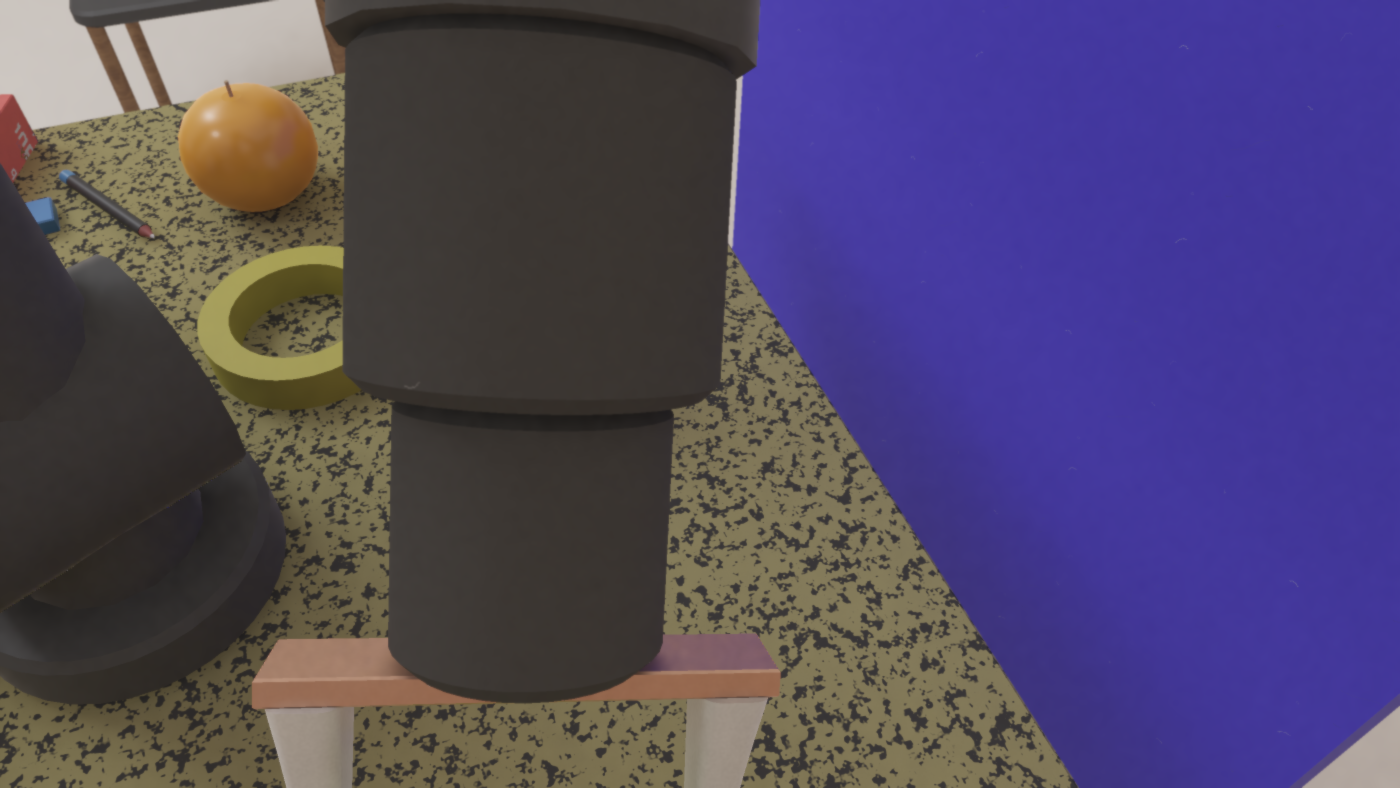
(1) distance from camera to the pen at (106, 204)? Give it in inches.
Solution: 26.1
(2) What's the depth of point (241, 508) in this frame? Give it in inches.
Solution: 18.8
(3) Which is the far one, point (1224, 273) or point (925, 135)?
Solution: point (925, 135)
